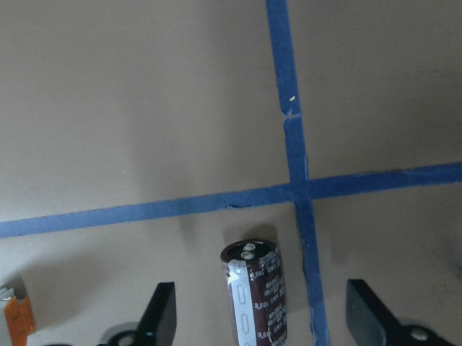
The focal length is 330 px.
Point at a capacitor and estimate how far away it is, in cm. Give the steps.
Location: (253, 268)
Opposite edges: (229, 297), (284, 289)
Span in pixels = √((284 - 229)² + (297 - 289)²) = 56 px
Physical span ≈ 2.9 cm
Depth = focal length · physical span / span in pixels = 330 · 2.9 / 56 = 17.1 cm
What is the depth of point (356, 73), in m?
0.163
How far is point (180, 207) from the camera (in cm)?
18.7
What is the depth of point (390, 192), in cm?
17.3
